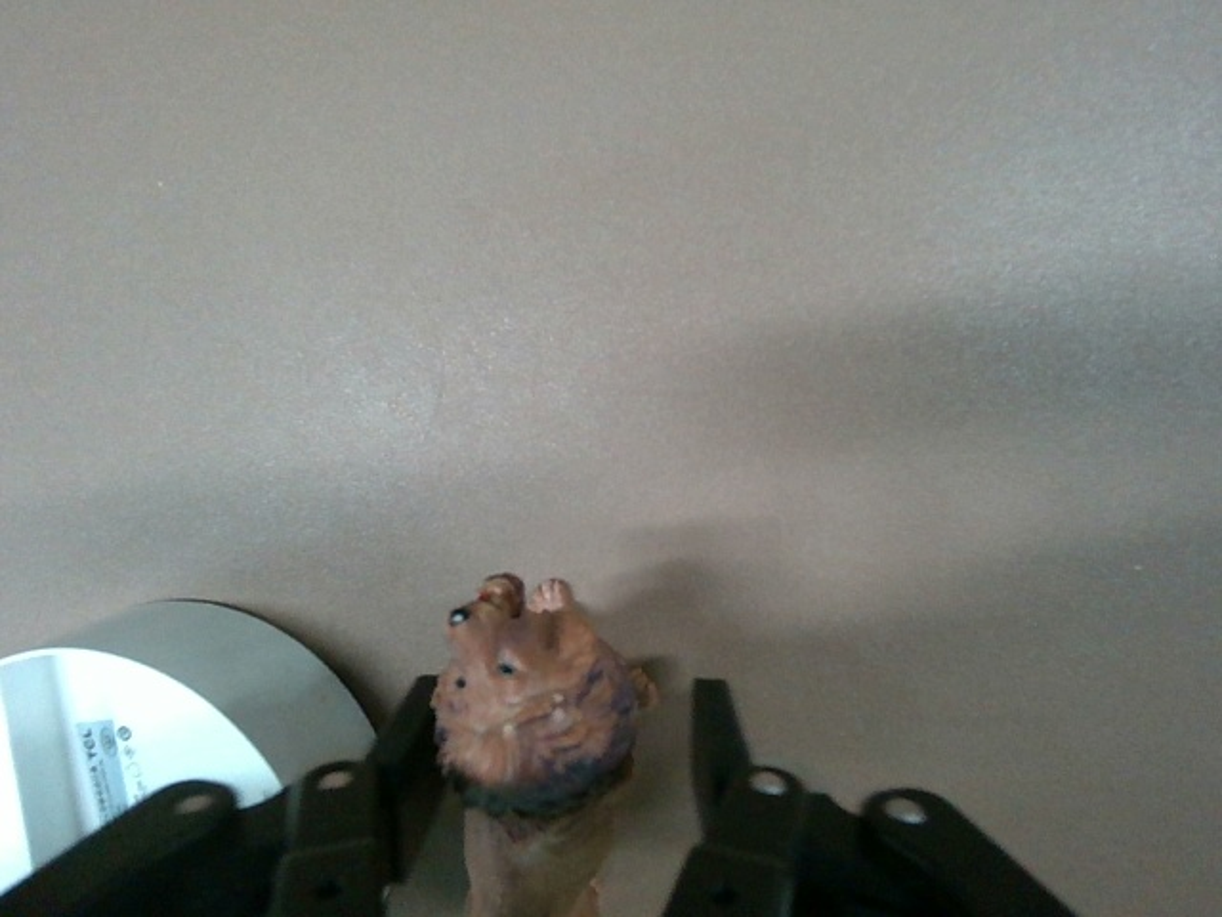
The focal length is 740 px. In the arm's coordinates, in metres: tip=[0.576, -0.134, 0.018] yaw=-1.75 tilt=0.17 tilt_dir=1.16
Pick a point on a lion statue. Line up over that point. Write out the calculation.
Lion statue: at (537, 726)
Where the gripper would land: (570, 746)
Gap right in the picture ≈ 0.008 m, ignoring height (the point only appears left of the landing spot because of the viewpoint)
Gap up in the picture ≈ 0.025 m
Picture right, in the arm's axes = (cos(yaw), sin(yaw)) = (cos(-1.75), sin(-1.75)) = (-0.178, -0.984)
Picture up, in the arm's axes = (-sin(yaw), cos(yaw)) = (0.984, -0.178)
Move = gap right * picture right + gap up * picture up = 0.008 * (-0.178, -0.984) + 0.025 * (0.984, -0.178) = (0.023, -0.012) m
Goal = tip + move = (0.576, -0.134) + (0.023, -0.012) = (0.599, -0.146) m
Distance to move = sqrt(0.023^2 + (-0.012)^2) = 0.026 m
Lined up already (within 0.02 m)? 0.026 >= 0.02, so no
